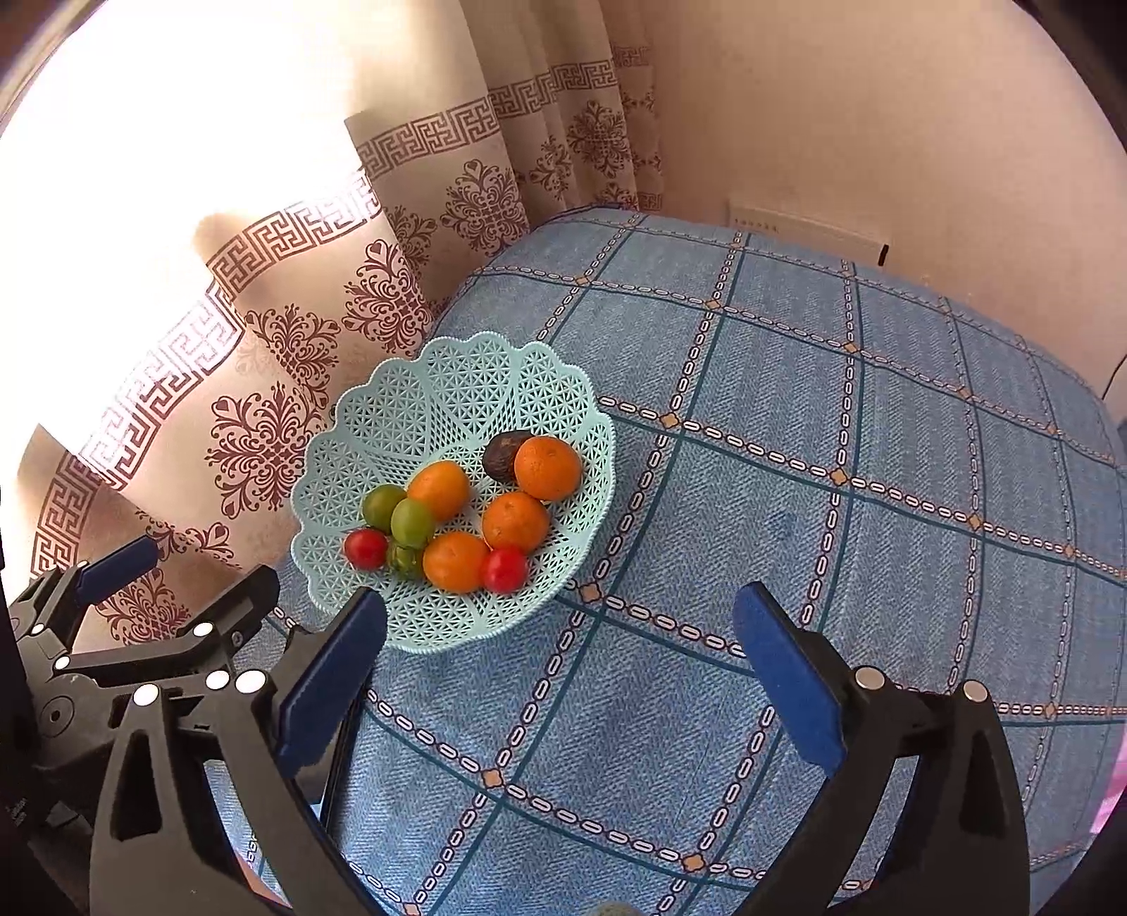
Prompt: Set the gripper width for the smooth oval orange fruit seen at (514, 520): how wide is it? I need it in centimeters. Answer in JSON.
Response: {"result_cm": 3.9}

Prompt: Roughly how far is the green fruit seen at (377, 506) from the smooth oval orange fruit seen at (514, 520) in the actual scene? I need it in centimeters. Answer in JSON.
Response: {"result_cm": 9.8}

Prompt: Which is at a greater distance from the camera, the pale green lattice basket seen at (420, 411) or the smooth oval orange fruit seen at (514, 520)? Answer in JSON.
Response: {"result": "pale green lattice basket"}

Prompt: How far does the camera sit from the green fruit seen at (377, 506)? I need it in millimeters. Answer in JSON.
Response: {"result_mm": 269}

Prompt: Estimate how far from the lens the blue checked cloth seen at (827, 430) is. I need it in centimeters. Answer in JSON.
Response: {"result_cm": 27.0}

